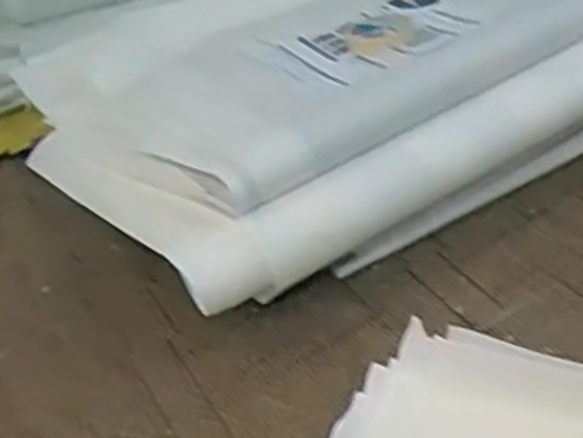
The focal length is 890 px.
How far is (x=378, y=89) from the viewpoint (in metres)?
1.022

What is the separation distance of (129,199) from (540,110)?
1.661 ft

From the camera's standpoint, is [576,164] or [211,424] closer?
[211,424]

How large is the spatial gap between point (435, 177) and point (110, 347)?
0.398m

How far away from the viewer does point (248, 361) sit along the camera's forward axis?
97.1 centimetres

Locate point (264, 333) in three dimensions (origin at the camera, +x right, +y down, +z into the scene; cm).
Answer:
(-2.8, 12.4, 99.2)

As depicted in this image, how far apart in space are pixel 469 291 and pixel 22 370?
49.0 cm

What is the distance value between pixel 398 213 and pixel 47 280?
17.07 inches

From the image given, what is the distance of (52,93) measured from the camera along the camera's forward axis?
1391 mm

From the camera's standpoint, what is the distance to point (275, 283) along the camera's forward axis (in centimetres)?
93.2

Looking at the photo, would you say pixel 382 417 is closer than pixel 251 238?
Yes

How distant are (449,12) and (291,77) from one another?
0.942ft

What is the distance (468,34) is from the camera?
112.3cm

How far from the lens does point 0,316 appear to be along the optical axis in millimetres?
1097

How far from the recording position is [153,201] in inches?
42.28

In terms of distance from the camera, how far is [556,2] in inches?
44.95

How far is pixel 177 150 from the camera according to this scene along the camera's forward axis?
1067mm

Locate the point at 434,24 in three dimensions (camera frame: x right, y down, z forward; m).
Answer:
(0.190, -0.259, 1.168)

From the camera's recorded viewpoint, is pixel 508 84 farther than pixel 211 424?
Yes

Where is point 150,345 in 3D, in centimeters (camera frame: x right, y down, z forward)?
(-14.9, 13.6, 100.0)

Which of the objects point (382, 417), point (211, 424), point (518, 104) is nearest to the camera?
point (382, 417)

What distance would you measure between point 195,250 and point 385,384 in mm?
249

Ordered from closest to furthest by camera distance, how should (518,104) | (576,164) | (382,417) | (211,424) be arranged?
(382,417)
(211,424)
(518,104)
(576,164)
